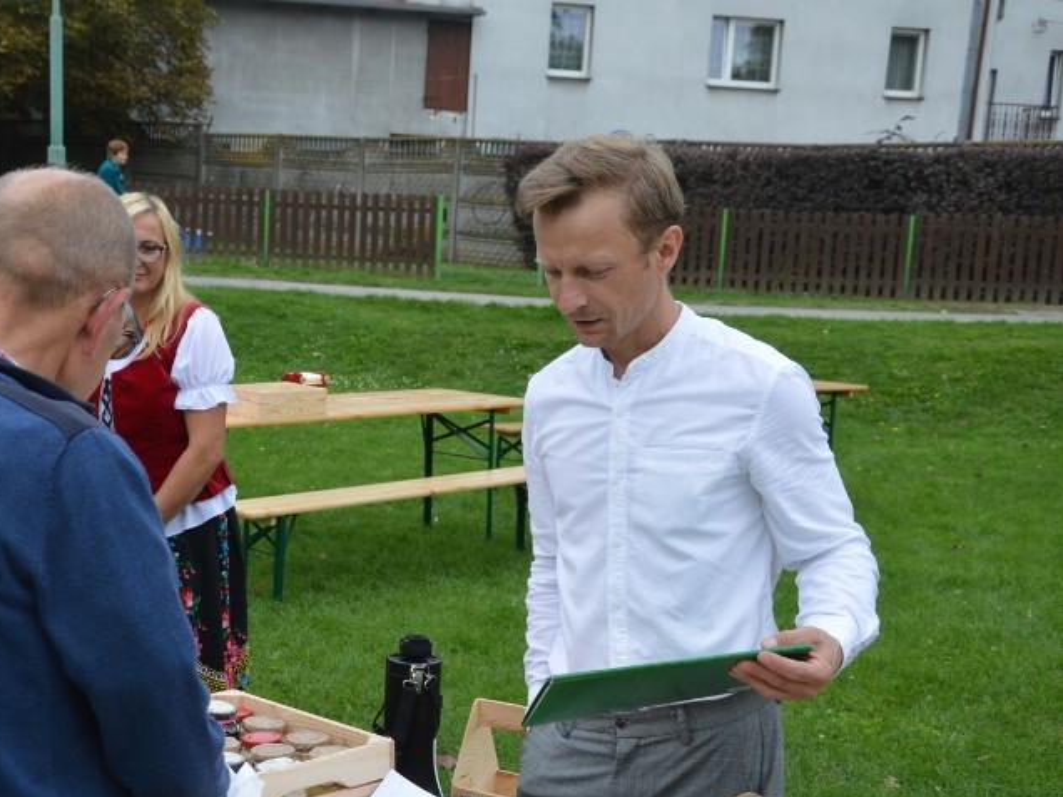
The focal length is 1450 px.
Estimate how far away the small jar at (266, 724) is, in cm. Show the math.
Opposite edges: (242, 723), (285, 722)
True span ~ 8.1 cm
Apparent span = sqrt((285 - 242)**2 + (723 - 722)**2) = 43 px
Depth = focal length * true span / apparent span = 1450 * 8.1 / 43 = 273.1 cm
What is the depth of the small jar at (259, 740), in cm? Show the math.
Opposite edges: (241, 742), (281, 734)
True span ~ 7.6 cm
Apparent span = sqrt((281 - 241)**2 + (742 - 734)**2) = 41 px
Depth = focal length * true span / apparent span = 1450 * 7.6 / 41 = 268.8 cm
